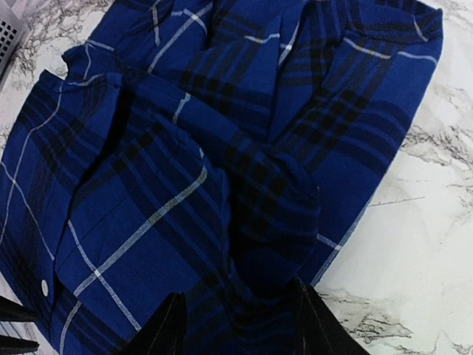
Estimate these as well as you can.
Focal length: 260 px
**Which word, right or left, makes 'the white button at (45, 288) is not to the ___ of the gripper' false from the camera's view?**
Left

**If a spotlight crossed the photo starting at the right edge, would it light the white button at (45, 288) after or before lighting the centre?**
After

